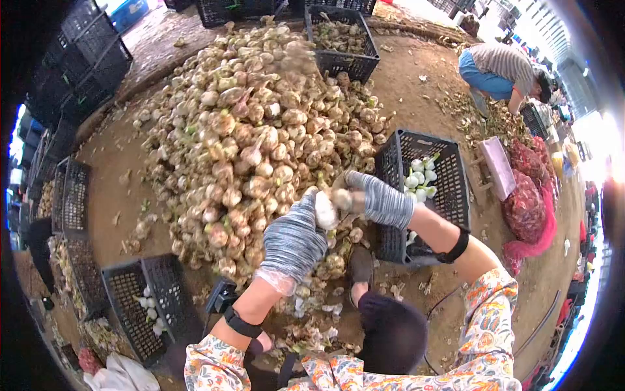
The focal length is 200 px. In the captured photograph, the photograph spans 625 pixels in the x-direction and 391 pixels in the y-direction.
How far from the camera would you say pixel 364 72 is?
77.0 centimetres

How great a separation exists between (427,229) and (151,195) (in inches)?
39.66

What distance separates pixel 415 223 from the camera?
0.26 m

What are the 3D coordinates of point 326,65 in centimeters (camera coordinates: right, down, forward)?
(6.2, -55.0, 69.8)

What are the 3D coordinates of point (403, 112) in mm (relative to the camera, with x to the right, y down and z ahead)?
(478, -450, 894)

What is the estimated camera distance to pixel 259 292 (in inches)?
9.98

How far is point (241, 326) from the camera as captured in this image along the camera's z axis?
0.763 ft

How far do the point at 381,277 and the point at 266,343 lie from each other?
0.51 m

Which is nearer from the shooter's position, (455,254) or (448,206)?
(455,254)

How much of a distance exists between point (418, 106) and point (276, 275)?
43.63 inches

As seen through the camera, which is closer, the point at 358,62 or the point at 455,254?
the point at 455,254

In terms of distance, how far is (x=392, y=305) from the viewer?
37.0cm

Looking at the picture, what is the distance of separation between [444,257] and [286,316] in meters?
0.62

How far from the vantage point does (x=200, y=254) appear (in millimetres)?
647

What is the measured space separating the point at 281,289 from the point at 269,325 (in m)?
0.55

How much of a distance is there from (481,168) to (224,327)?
133.1 centimetres

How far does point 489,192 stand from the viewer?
2.596ft

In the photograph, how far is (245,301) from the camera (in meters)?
0.25

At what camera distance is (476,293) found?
0.22 m

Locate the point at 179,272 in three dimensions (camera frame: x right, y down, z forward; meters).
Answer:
(-0.511, 0.284, 0.608)

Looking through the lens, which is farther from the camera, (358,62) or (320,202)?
(358,62)
